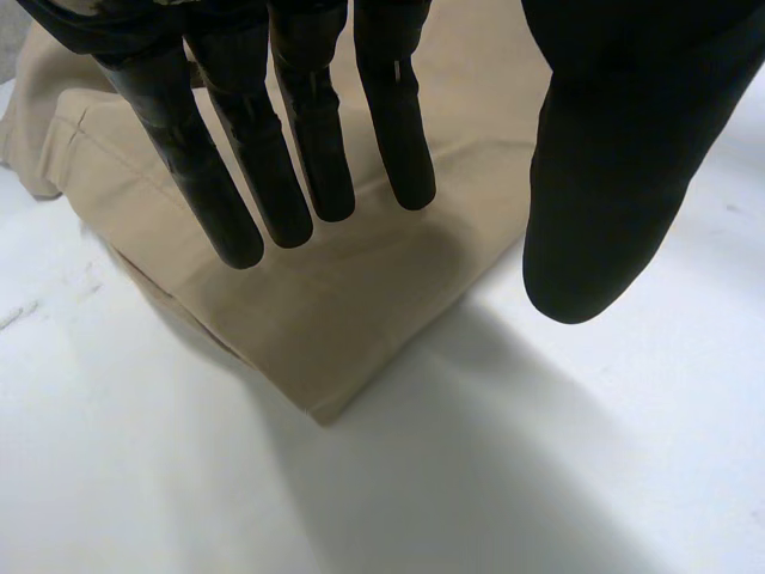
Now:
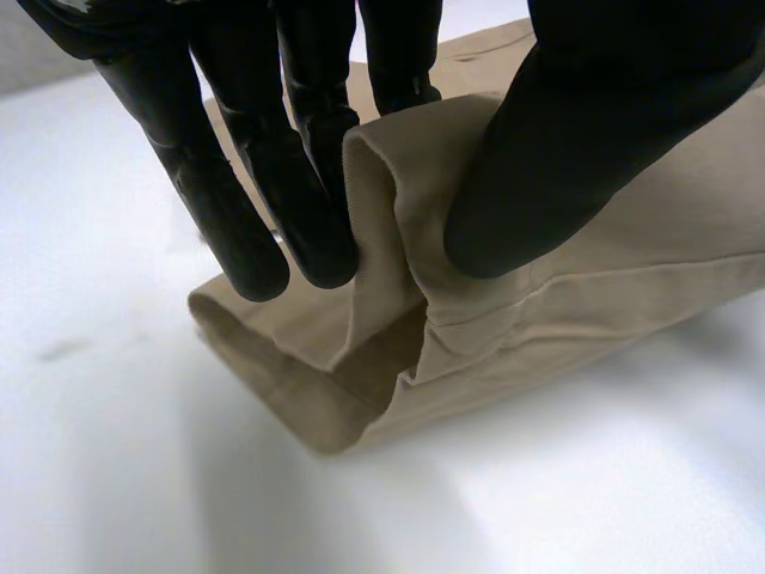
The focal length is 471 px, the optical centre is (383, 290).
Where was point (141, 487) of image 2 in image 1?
[95, 446]
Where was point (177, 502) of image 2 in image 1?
[134, 458]
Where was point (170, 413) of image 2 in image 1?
[124, 361]
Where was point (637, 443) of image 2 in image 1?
[697, 304]
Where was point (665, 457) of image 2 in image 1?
[738, 315]
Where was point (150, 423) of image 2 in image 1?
[103, 377]
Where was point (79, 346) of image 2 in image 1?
[32, 310]
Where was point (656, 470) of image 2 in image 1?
[728, 333]
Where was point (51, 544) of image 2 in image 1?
[0, 522]
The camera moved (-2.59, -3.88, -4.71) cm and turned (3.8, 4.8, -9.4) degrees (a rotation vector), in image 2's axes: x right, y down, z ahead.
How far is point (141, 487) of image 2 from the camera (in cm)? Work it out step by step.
In image 1: (95, 446)
Lens distortion: small
Without the rotation = (95, 446) rotated by (-3.8, -4.8, 9.4) degrees = (4, 435)
Disparity in x = 4 - 141 = -137 px
Pixels from centre = 4 - 383 = -379 px
Depth = (focal length · move right - pixels from centre · move ahead) / disparity = (471 · (-2.59) - (-379) · (-4.71)) / (-137) = (-1219.89 - 1785.09) / (-137) = -3004.98 / (-137) = 21.9 cm
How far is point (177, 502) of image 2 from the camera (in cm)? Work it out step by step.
In image 1: (134, 458)
Lens distortion: small
Without the rotation = (134, 458) rotated by (-3.8, -4.8, 9.4) degrees = (45, 454)
Disparity in x = 45 - 177 = -132 px
Pixels from centre = 45 - 383 = -338 px
Depth = (focal length · move right - pixels from centre · move ahead) / disparity = (471 · (-2.59) - (-338) · (-4.71)) / (-132) = (-1219.89 - 1591.98) / (-132) = -2811.87 / (-132) = 21.3 cm
